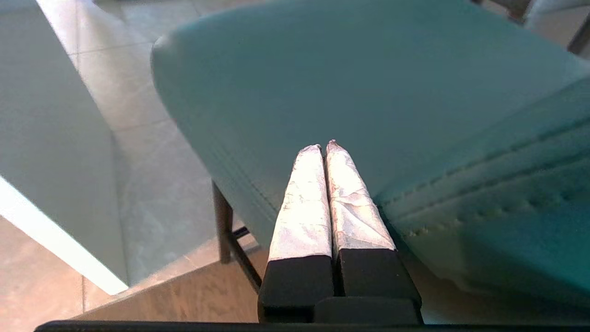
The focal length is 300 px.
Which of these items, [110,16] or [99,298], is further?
[110,16]

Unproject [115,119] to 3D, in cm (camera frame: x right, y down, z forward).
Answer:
(-69.1, -19.4, 115.6)

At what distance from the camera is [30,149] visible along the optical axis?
48.6 cm

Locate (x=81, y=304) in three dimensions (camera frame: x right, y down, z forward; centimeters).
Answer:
(-51.3, 32.5, 71.7)

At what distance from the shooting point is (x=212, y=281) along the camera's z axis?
0.769 metres

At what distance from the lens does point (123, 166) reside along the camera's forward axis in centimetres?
100.4

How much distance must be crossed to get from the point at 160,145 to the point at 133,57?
65.9 centimetres

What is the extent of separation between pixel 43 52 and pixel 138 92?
58.6 centimetres

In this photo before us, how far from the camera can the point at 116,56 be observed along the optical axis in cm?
143.8

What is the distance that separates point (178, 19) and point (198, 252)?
1.442m

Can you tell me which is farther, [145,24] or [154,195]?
[145,24]

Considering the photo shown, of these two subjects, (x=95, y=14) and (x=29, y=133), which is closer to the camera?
(x=29, y=133)

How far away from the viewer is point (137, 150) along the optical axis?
1.054m

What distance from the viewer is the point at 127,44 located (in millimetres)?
1517

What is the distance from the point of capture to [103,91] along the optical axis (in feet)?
4.146

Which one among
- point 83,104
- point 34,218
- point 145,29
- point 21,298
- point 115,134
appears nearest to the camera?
point 34,218

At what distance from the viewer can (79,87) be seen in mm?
888

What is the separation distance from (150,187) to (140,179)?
0.050 m

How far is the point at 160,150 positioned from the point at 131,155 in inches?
3.70

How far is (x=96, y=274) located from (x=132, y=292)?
5.21 inches

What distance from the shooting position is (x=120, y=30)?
63.22 inches

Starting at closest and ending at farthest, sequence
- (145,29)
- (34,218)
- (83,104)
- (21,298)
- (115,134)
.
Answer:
(34,218) → (21,298) → (83,104) → (115,134) → (145,29)

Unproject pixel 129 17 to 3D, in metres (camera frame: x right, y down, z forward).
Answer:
(-0.941, -0.863, 1.705)
